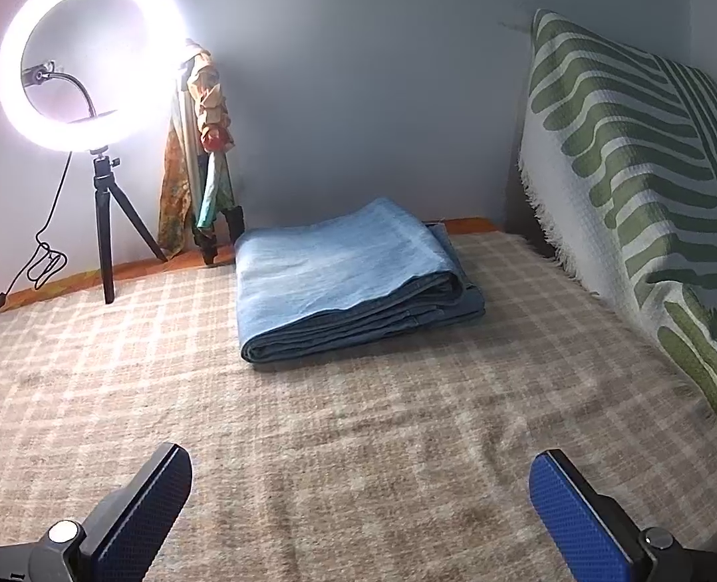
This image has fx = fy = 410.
Prompt: Give me the direct distance from the green striped throw at (686, 231) to the surface at (535, 353). (in mm)
Response: Around 307 mm.

Prompt: What's the camera depth reading for the surface at (111, 305), in mm?
Response: Estimated at 484 mm.

Prompt: Range to the surface at (31, 247), in mm?
Response: It's 536 mm away.

